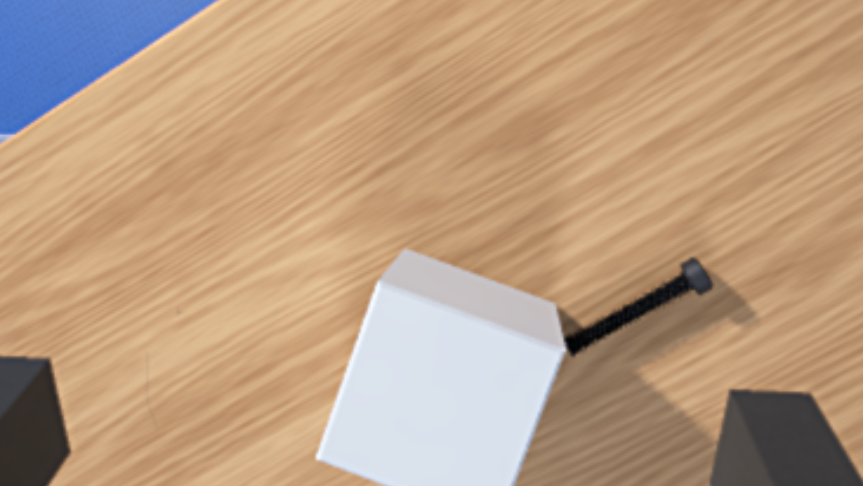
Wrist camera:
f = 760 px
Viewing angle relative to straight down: 11°
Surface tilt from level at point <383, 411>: 0°
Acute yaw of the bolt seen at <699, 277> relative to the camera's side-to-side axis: 31°
